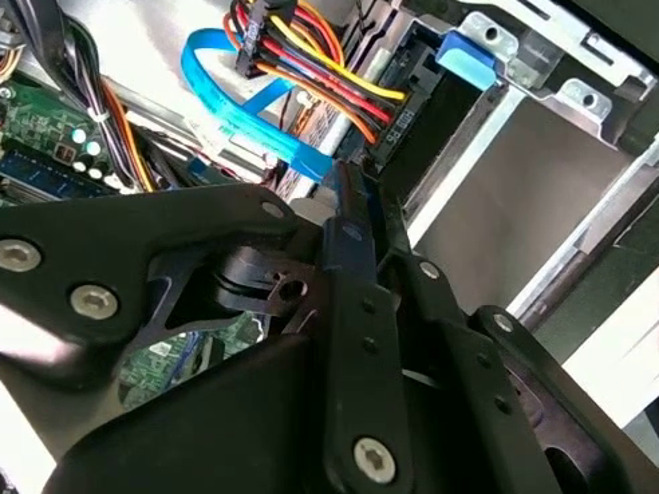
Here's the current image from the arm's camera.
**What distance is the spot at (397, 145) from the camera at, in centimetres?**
It's roughly 15.8 cm from the lens.

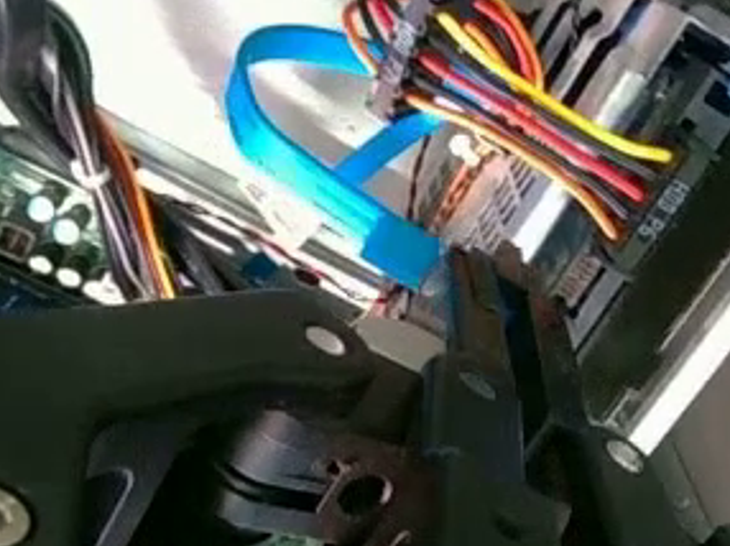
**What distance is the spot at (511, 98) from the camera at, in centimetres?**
It's roughly 16.4 cm from the lens.

